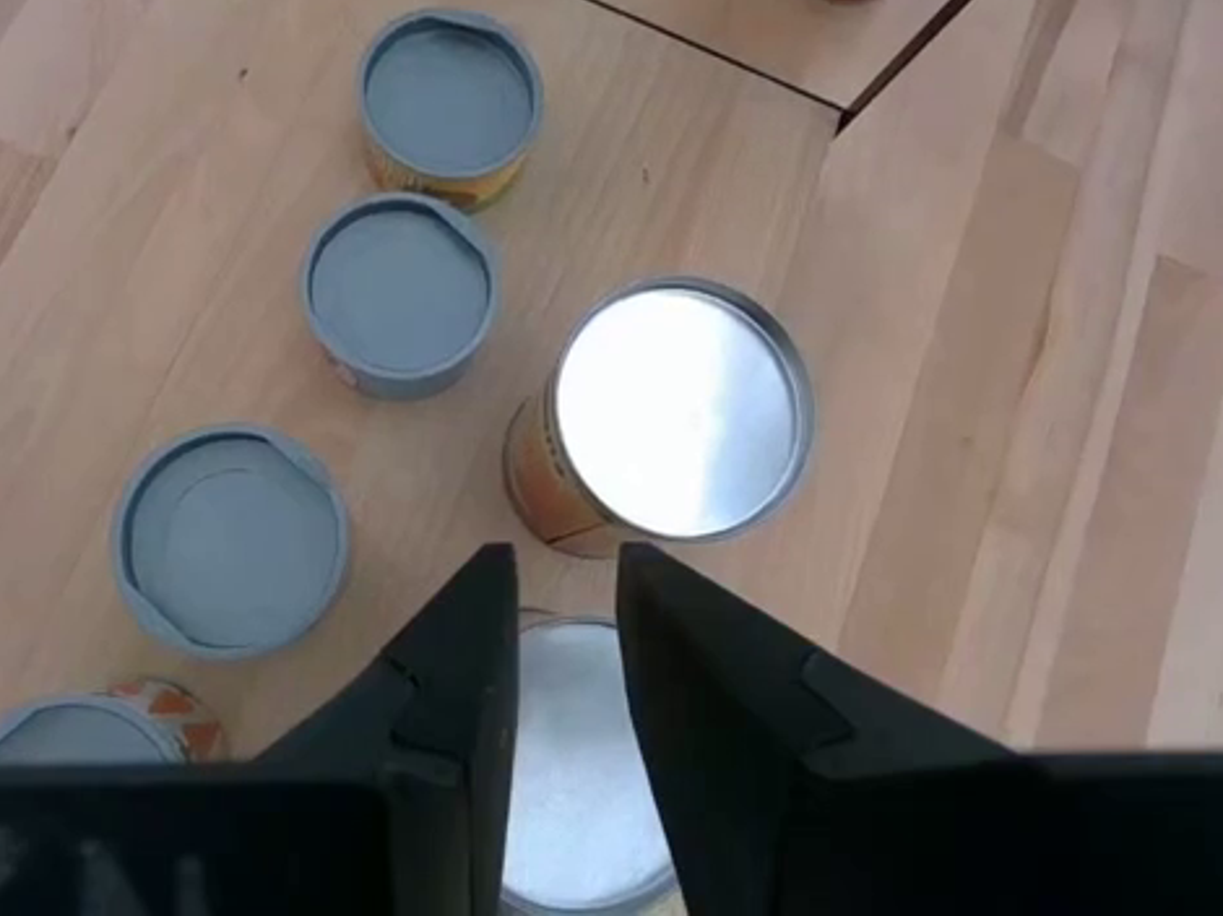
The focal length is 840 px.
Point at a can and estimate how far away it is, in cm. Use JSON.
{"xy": [657, 446], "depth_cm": 20.9}
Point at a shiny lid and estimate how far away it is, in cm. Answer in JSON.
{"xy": [586, 854], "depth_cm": 19.0}
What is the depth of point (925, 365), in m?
0.376
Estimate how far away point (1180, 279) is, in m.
0.400
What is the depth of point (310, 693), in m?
0.278
